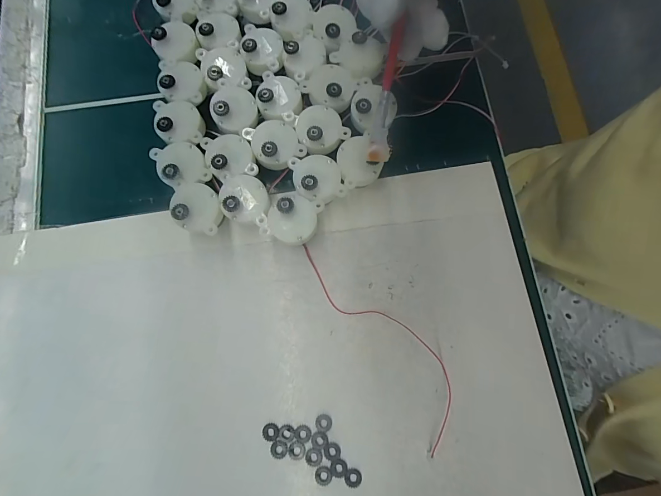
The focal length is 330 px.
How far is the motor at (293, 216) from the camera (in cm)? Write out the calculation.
Edges: (266, 219), (317, 219)
True size ≈ 3.5 cm
Apparent size = 317 - 266 = 51 px
Distance from the camera = focal length * true size / apparent size = 330 * 3.5 / 51 = 22.6 cm
